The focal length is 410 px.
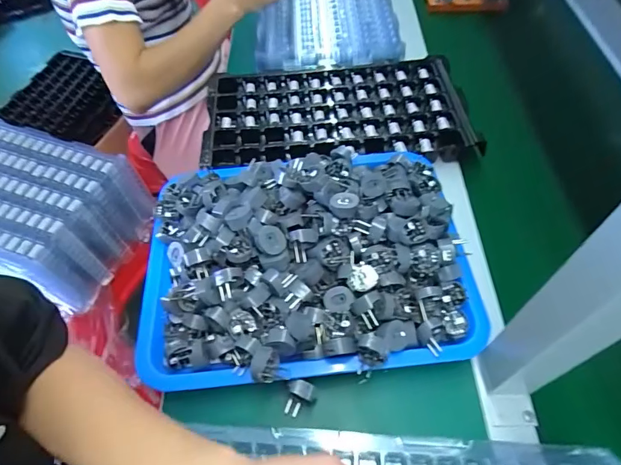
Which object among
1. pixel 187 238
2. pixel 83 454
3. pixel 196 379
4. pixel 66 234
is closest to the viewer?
pixel 83 454

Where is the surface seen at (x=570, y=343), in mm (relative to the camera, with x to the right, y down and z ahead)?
(170, 73, 269)

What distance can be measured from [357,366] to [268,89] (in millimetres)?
431

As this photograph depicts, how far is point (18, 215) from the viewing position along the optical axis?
24.83 inches

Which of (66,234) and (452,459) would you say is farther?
(66,234)

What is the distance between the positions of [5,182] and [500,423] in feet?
2.500

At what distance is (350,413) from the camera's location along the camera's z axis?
1.289ft

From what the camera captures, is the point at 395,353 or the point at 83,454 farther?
the point at 395,353

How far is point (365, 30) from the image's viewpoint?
0.660 meters

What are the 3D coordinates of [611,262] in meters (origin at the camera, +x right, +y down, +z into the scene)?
(0.163, 0.016, 0.223)

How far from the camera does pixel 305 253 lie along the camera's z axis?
1.399ft

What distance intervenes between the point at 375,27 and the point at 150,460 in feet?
2.131

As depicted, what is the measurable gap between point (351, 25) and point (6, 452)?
0.679 m

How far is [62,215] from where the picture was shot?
630 millimetres

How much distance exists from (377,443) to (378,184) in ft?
0.819

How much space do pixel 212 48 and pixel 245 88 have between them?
0.100 metres

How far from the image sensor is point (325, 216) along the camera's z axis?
1.383 ft

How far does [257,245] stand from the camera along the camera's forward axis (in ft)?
1.334

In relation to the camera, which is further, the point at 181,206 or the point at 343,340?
the point at 181,206

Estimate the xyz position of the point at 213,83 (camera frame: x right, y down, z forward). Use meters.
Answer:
(-0.149, -0.230, 0.632)

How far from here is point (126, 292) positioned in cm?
84.7

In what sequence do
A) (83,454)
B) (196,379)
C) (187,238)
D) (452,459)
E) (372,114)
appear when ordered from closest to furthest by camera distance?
(83,454) < (452,459) < (196,379) < (187,238) < (372,114)

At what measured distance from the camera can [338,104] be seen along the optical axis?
0.584 meters
